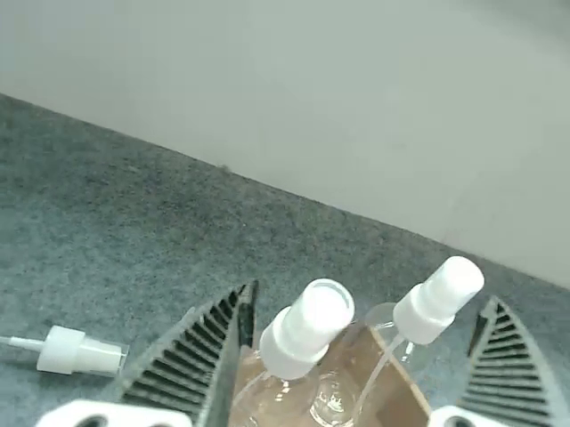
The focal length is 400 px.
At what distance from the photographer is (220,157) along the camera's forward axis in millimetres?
384

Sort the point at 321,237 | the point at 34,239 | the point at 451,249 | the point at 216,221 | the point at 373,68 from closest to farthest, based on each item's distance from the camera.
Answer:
the point at 34,239 < the point at 373,68 < the point at 216,221 < the point at 321,237 < the point at 451,249

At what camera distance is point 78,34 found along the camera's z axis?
0.32 m

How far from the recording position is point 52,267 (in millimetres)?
266

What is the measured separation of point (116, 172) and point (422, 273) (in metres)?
0.29

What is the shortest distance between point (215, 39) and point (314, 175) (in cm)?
14.7

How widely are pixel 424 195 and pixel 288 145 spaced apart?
5.50 inches

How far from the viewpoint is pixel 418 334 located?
7.21 inches

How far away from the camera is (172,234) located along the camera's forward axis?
318mm

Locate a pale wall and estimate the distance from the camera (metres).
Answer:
(356, 107), 0.335 metres

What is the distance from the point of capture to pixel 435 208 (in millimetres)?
395

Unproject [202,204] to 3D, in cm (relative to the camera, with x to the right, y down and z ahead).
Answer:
(-8.2, -0.9, 35.1)

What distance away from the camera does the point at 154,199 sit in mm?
336

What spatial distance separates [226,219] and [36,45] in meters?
0.21

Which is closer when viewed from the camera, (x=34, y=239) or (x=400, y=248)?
(x=34, y=239)

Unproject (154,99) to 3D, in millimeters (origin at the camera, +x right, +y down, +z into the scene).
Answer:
(-123, -100, 351)

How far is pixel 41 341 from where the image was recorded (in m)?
0.23
